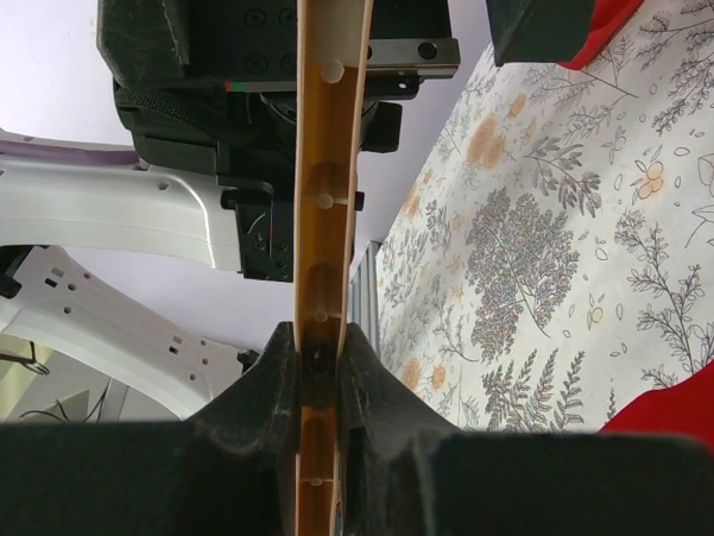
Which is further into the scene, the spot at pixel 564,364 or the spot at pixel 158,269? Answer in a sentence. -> In this photo, of the spot at pixel 564,364 and the spot at pixel 158,269, the more distant one is the spot at pixel 158,269.
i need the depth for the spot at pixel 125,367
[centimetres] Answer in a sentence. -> Relative to the camera, the spot at pixel 125,367 sits at a depth of 39.9 cm.
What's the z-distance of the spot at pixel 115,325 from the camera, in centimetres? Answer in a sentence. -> The camera sees the spot at pixel 115,325 at a depth of 38.8 cm.
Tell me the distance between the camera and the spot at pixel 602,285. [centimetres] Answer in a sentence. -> Along the camera's viewing axis, the spot at pixel 602,285 is 25.8 cm out.
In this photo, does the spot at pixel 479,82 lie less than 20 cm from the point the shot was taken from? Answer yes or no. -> no
